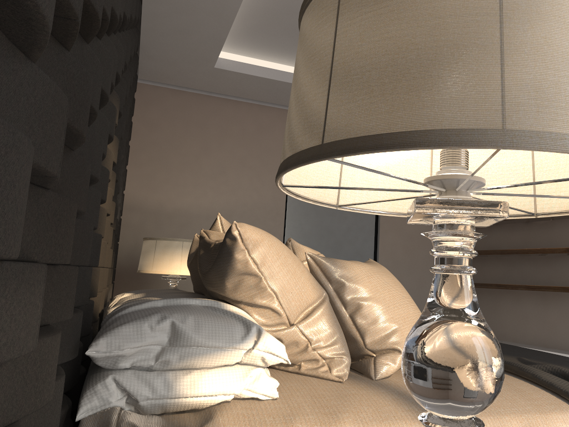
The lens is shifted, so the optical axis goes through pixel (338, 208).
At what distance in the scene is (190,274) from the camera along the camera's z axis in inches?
83.7

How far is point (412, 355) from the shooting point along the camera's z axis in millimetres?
583

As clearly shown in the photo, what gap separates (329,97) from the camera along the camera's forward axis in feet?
1.63

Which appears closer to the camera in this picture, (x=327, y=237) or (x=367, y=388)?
(x=367, y=388)

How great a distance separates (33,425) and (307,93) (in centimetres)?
69

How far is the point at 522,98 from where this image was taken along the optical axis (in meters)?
0.42

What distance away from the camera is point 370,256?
493 cm

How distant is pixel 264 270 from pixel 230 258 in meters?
0.10

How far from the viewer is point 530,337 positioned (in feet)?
15.0

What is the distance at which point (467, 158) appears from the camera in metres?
0.63

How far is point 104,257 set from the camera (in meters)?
1.82

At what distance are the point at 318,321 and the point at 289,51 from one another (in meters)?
2.93

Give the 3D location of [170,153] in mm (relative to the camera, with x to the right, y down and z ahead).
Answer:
(-1464, -478, 4261)

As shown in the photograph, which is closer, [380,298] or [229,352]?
[229,352]

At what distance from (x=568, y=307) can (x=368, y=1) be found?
4.42 m

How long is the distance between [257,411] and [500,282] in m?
4.23

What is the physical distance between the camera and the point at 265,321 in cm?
141

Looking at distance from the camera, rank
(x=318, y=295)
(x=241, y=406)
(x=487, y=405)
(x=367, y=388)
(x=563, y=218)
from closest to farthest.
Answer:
1. (x=487, y=405)
2. (x=241, y=406)
3. (x=367, y=388)
4. (x=318, y=295)
5. (x=563, y=218)

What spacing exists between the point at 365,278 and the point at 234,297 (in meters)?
0.44

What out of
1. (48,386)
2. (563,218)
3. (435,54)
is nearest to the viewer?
(435,54)

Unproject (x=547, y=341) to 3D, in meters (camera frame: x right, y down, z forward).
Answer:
(1.89, 1.20, 4.42)

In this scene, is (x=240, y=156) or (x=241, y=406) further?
(x=240, y=156)

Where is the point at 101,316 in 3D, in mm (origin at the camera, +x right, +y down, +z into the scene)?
(-1120, 507, 2310)
